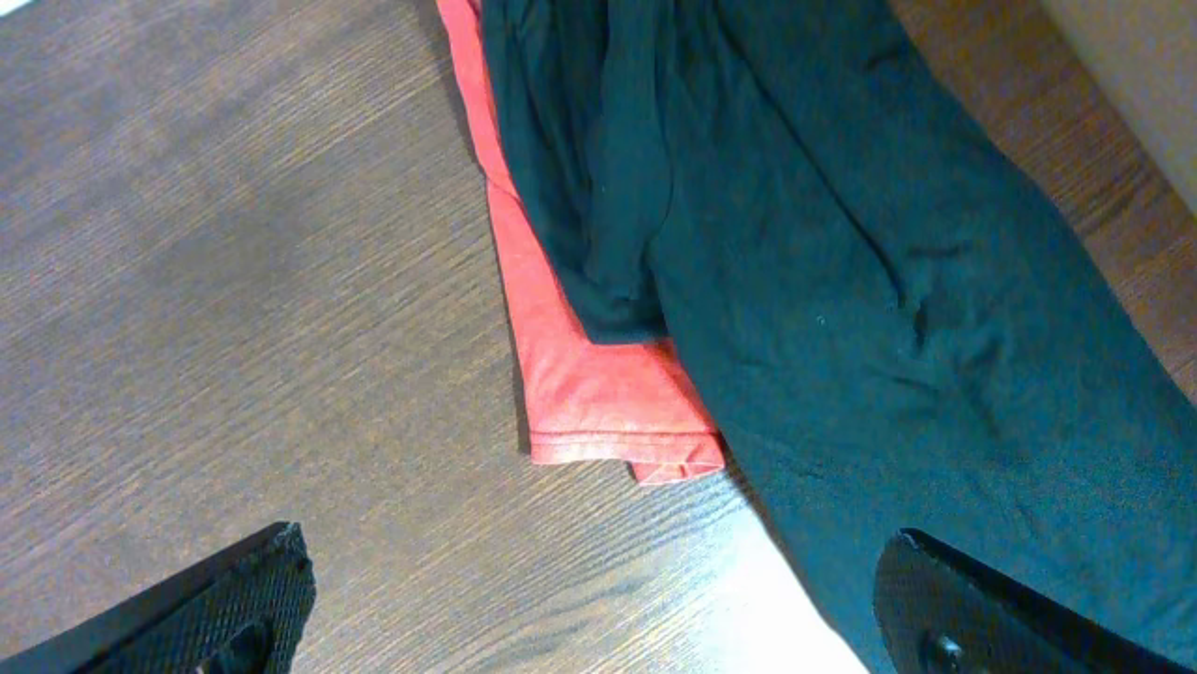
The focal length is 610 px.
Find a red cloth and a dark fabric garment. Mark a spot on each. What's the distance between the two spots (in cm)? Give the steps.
Red cloth: at (612, 405), depth ≈ 29.9 cm
Dark fabric garment: at (771, 188), depth ≈ 28.9 cm
Difference in the image plane ≈ 12.9 cm
Depth difference = 29.9 − 28.9 = 1.0 cm
Total distance = √(difference in the image plane² + depth difference²) = √(12.9² + 1.0²) = 12.9 cm
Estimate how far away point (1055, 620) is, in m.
0.06
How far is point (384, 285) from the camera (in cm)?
31.0
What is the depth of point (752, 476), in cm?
29.4
